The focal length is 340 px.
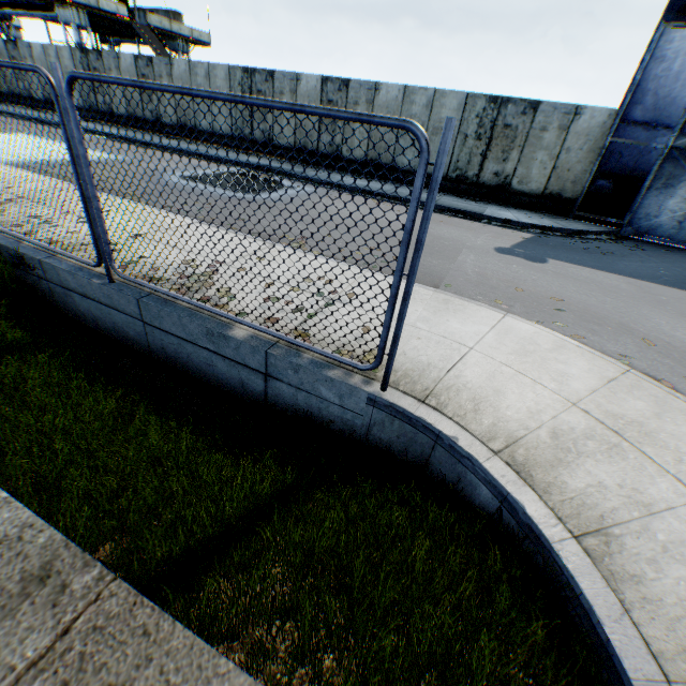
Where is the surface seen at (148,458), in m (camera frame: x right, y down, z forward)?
(-1.71, 1.01, 3.01)

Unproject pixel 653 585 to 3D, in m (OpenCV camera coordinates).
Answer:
(1.90, 1.49, 2.11)

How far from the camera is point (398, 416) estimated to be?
3223 millimetres

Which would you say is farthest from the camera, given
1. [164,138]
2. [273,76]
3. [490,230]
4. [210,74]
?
[164,138]

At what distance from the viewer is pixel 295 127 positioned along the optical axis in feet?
52.0

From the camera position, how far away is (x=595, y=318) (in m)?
5.90

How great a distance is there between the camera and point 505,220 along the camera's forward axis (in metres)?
11.4

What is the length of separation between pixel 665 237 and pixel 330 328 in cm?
1445

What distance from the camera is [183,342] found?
4172 mm

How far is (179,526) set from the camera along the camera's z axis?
8.44 feet

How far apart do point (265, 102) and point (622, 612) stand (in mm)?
3999

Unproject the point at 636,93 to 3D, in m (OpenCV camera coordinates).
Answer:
(9.19, -7.82, 10.76)

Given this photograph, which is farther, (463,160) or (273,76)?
(273,76)

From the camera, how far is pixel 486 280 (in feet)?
22.4

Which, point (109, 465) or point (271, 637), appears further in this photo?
point (109, 465)

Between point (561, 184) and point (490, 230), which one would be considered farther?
point (561, 184)

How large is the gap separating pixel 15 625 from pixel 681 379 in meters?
6.77

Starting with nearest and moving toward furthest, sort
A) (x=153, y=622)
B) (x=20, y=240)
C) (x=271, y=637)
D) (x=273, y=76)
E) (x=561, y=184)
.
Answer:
(x=153, y=622) < (x=271, y=637) < (x=20, y=240) < (x=561, y=184) < (x=273, y=76)

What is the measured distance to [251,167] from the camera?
14422mm

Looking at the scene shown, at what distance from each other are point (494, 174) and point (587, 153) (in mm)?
2986

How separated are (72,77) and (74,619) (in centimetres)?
426

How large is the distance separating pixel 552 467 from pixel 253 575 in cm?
239

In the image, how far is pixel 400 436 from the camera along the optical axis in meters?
3.31
